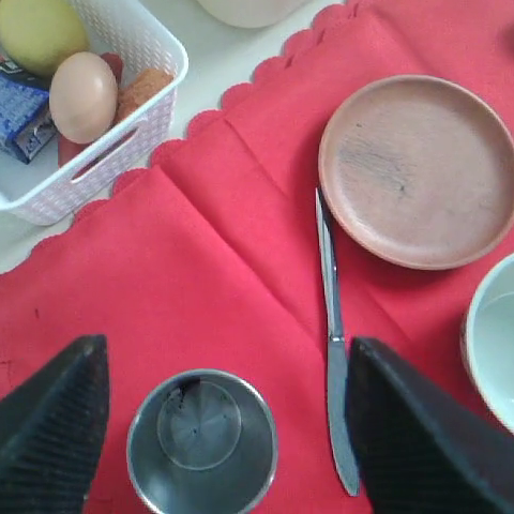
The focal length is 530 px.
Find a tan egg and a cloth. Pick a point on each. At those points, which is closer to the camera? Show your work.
Tan egg: pixel (82, 101), depth ≈ 32.2 cm
Cloth: pixel (192, 267), depth ≈ 36.6 cm
Compare the depths: 32.2 < 36.6
Answer: tan egg
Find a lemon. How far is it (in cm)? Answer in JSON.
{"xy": [42, 32], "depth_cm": 34.6}
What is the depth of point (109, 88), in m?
0.332
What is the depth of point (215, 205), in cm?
37.7
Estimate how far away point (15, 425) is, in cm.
7.9
